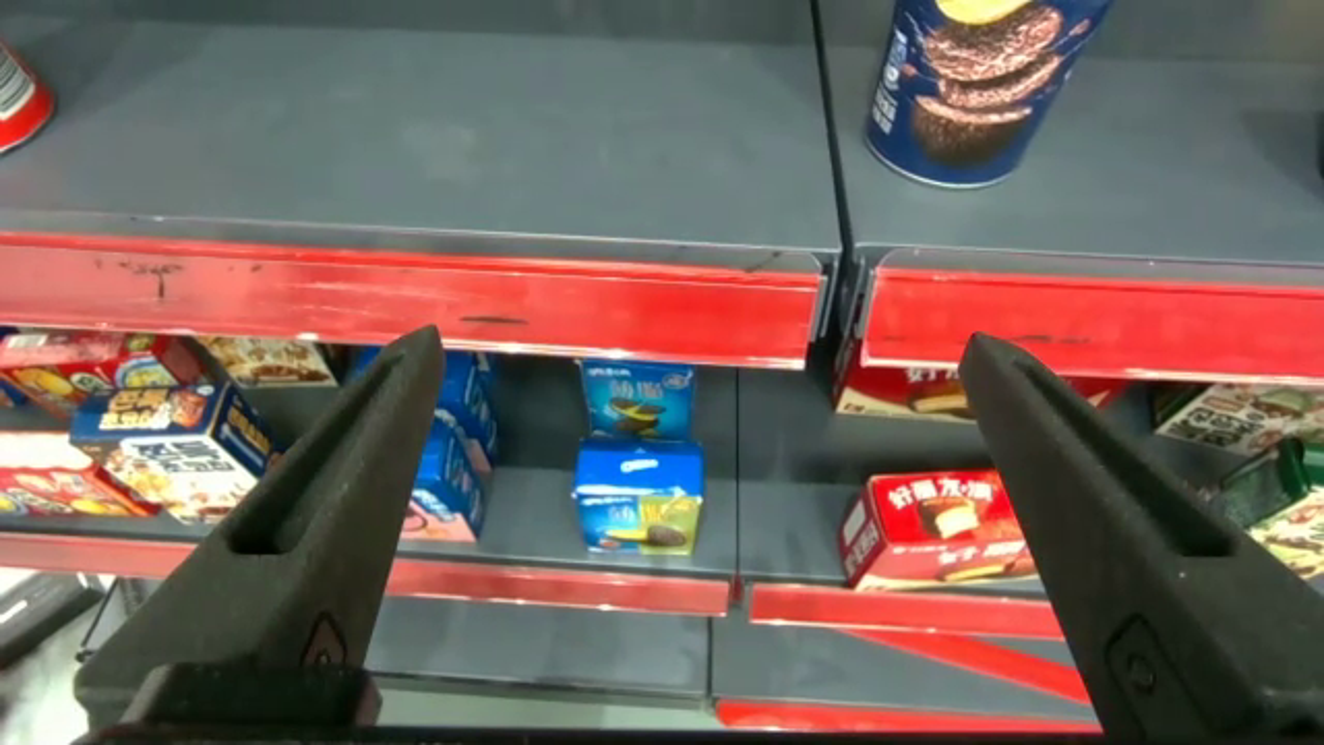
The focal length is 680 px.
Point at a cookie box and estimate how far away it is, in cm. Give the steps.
Position in the image: (636, 477)
Endpoints: (573, 494), (701, 500)
Apparent size = √((701 − 573)² + (500 − 494)²) = 128 px
True size ≈ 9.7 cm
Depth = focal length × true size / apparent size = 680 × 9.7 / 128 = 51.5 cm
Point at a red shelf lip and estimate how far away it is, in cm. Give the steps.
Position in the image: (1147, 330)
Endpoints: (1092, 374), (1097, 277)
Apparent size = √((1097 − 1092)² + (374 − 277)²) = 97 px
True size ≈ 4.2 cm
Depth = focal length × true size / apparent size = 680 × 4.2 / 97 = 29.4 cm
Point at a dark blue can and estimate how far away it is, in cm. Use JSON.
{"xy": [981, 52], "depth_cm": 26.0}
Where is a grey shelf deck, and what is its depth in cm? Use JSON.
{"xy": [507, 127], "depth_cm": 30.7}
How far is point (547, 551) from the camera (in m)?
0.593
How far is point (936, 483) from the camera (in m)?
0.520
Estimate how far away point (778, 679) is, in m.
0.864
